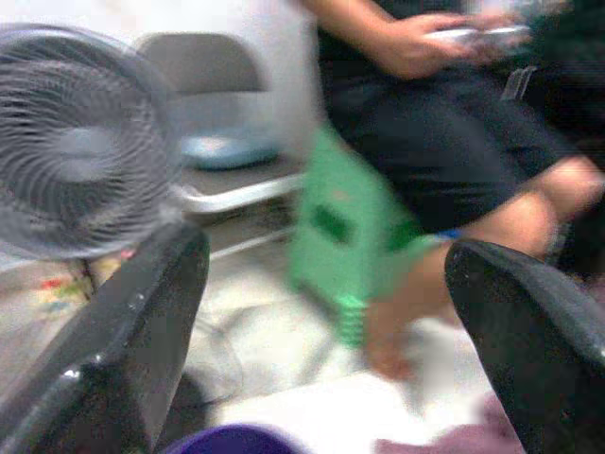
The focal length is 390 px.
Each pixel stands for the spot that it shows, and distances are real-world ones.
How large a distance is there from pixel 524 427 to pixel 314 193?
3.104ft

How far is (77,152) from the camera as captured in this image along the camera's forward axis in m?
0.475

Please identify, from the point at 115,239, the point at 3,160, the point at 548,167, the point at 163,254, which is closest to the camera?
the point at 163,254

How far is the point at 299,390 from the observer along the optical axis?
901 mm

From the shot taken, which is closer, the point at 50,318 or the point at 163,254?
the point at 163,254

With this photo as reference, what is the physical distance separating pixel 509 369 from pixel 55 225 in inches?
21.88

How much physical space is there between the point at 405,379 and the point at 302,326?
11.78 inches

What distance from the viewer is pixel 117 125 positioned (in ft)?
1.609

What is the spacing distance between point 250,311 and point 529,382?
1069 millimetres

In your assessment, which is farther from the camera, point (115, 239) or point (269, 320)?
point (269, 320)

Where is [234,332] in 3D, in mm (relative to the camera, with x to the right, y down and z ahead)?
(-191, 284, 1025)

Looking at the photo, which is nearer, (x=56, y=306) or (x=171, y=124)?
(x=171, y=124)

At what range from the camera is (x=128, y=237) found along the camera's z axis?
20.86 inches

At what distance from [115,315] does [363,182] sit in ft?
2.724

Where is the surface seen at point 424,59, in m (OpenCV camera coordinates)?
(0.211, -0.297, 0.680)

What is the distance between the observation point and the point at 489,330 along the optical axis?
3.28 inches

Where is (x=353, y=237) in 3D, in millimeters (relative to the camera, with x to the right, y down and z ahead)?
(112, 28, 926)

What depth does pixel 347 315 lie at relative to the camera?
0.987 m

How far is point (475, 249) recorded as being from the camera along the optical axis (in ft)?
0.296

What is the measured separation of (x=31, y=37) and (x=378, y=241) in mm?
697

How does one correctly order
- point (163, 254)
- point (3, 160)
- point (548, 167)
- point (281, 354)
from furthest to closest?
point (281, 354), point (548, 167), point (3, 160), point (163, 254)

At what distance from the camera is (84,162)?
483mm

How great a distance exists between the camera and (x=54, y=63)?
430 millimetres
